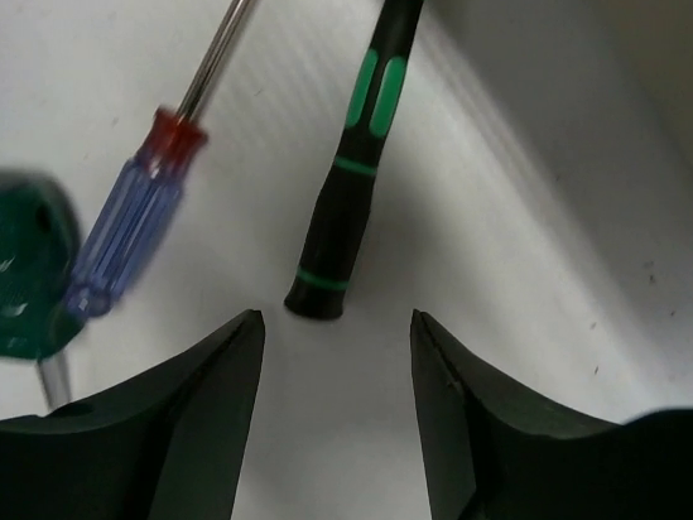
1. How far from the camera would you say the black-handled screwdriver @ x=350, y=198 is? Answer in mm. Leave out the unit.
143
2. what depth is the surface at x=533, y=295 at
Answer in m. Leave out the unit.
0.155
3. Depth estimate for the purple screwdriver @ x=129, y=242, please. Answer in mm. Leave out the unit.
157
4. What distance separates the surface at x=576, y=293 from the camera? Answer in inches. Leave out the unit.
6.0
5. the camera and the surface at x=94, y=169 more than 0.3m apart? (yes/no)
No.
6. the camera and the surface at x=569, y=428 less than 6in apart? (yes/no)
Yes.
